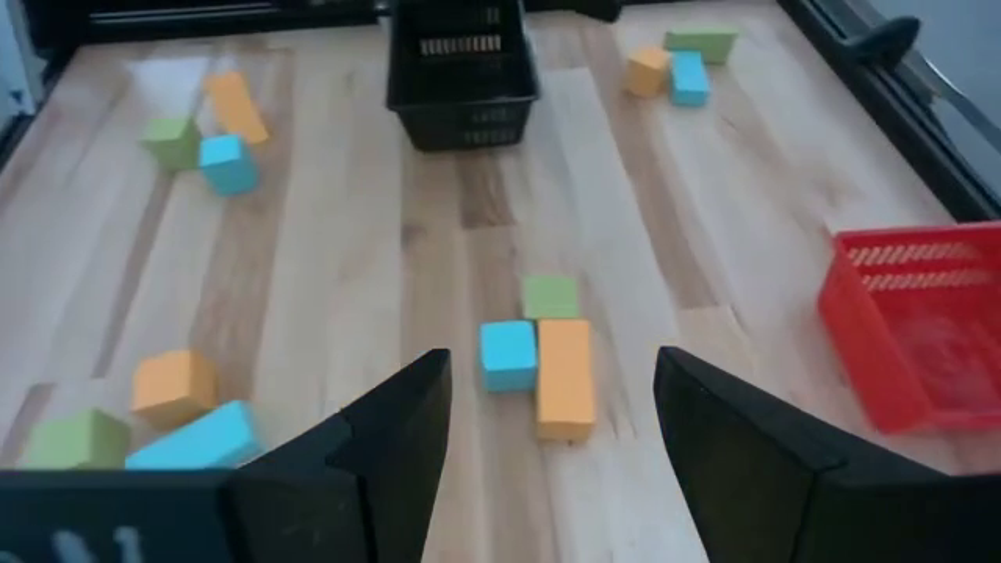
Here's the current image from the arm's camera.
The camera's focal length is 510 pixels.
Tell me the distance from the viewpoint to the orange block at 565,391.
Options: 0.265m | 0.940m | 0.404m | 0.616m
0.265m
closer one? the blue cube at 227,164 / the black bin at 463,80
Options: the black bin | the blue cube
the blue cube
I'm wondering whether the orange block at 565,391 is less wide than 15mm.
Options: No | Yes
No
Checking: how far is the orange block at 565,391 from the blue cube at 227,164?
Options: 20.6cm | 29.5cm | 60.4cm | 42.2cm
29.5cm
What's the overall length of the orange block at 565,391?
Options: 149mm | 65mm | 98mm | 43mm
65mm
